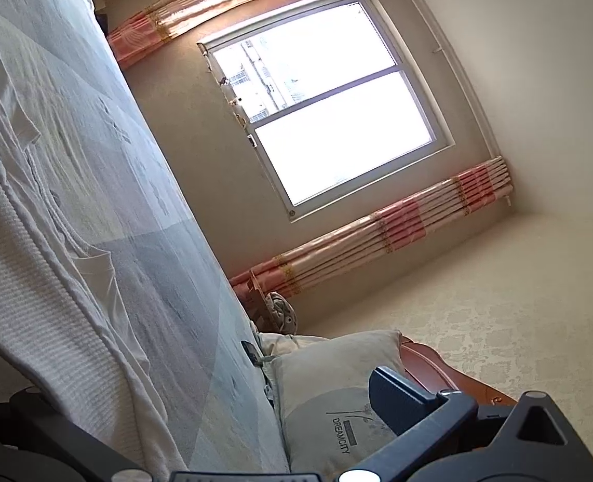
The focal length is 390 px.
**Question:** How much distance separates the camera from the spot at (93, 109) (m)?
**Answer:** 0.596 m.

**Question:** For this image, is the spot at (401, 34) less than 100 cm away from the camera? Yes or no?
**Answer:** No.

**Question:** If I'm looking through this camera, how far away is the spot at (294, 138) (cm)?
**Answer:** 262.2 cm.

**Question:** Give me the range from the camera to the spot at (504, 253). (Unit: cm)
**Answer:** 223.6 cm.

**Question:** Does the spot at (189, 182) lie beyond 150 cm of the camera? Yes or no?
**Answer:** Yes.

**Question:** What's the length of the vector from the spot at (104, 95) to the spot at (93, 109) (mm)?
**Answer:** 178 mm.

